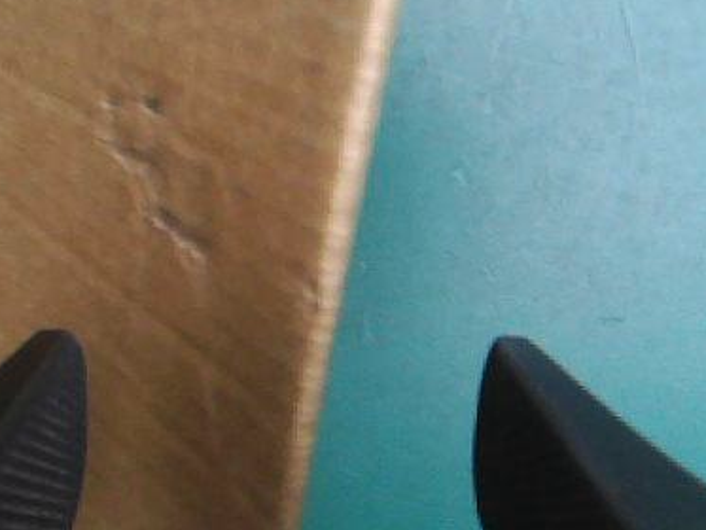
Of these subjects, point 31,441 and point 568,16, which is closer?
point 31,441

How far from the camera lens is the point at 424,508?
23.6 cm

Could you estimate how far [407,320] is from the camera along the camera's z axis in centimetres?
22.2

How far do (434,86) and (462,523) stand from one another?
0.106m

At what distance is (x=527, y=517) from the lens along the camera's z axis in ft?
0.352

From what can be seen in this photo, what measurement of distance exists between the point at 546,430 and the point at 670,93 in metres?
0.130

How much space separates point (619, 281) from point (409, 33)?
0.074 metres

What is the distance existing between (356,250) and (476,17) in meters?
0.059

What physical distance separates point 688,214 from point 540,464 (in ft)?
0.429

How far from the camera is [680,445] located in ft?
0.766

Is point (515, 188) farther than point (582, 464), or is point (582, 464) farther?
point (515, 188)

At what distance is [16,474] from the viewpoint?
0.094m

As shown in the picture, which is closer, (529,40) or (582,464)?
(582,464)

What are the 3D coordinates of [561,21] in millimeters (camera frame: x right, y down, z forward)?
(45, -53, 202)

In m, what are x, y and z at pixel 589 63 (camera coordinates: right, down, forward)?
(0.051, -0.044, 0.205)

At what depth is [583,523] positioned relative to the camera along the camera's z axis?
92mm

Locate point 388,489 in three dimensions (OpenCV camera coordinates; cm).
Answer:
(0.8, 5.3, 23.4)

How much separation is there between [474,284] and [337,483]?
0.192 feet

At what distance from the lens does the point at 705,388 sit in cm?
23.0

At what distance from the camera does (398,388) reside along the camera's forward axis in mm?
227

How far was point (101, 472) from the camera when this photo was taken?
0.486 feet
